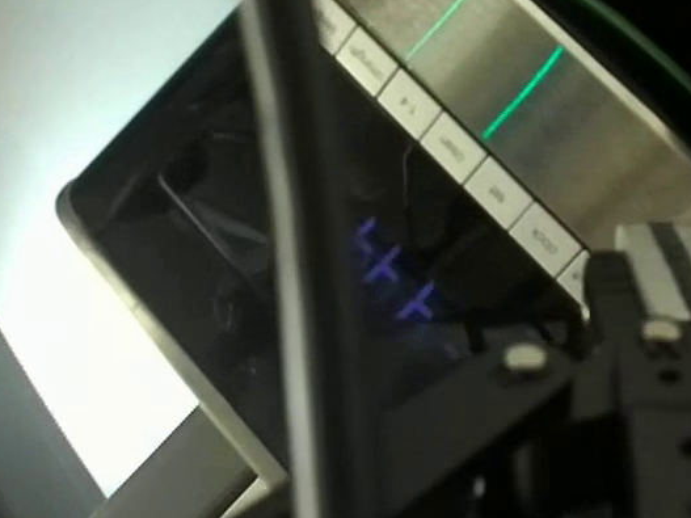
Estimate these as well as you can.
Measured from the camera, the point at x=138, y=282 is 0.27 m away.
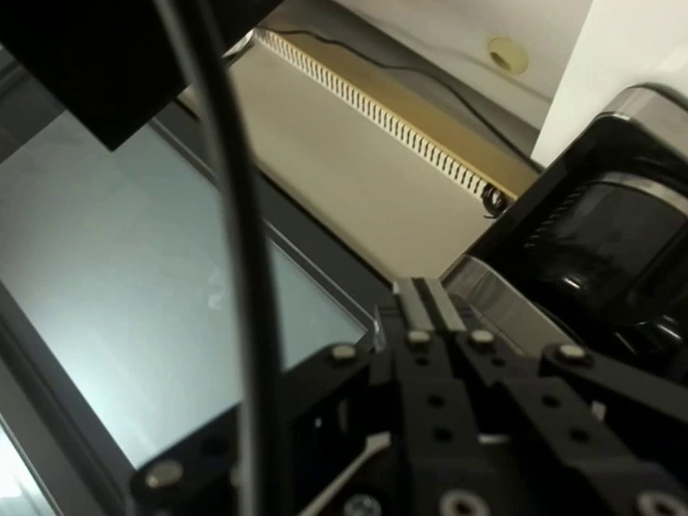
Measured from the camera, the point at x=292, y=230 is 0.84 m away.
